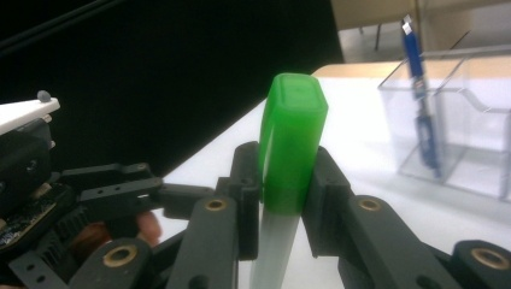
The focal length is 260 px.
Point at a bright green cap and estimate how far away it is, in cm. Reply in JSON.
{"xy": [297, 105], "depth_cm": 7.5}
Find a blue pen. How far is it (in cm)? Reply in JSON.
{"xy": [428, 147], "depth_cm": 22.2}
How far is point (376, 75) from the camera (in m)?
0.493
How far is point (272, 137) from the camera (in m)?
0.079
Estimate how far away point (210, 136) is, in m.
1.077
